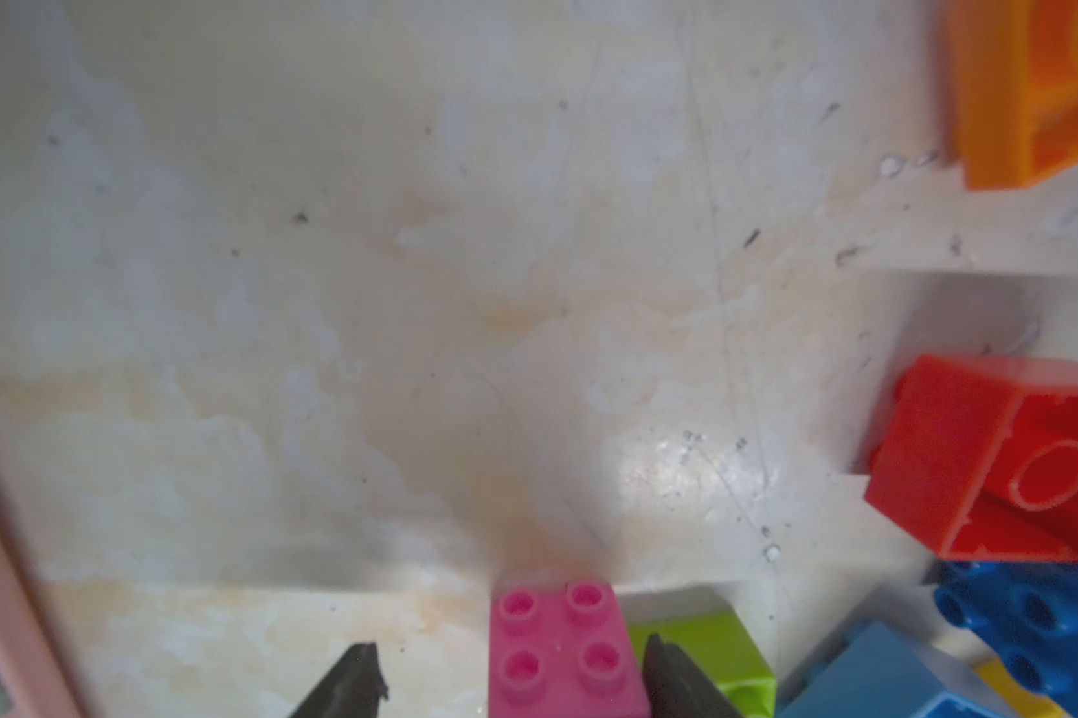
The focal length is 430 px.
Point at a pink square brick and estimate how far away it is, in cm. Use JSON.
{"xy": [570, 704], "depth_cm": 8.1}
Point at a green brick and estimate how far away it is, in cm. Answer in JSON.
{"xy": [713, 640], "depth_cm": 10.8}
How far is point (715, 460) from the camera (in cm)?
9.5
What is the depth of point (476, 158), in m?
0.07
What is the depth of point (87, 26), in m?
0.07
